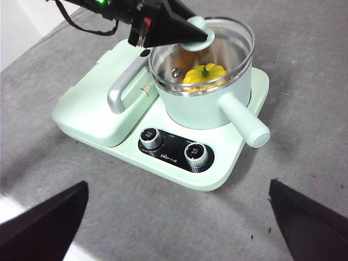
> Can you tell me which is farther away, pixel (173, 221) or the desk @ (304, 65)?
the desk @ (304, 65)
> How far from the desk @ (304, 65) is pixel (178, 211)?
roughly 388 millimetres
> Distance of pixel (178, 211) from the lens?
roughly 384 millimetres
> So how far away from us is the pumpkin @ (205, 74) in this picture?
roughly 391 millimetres
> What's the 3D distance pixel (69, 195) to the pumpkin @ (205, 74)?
roughly 321 millimetres
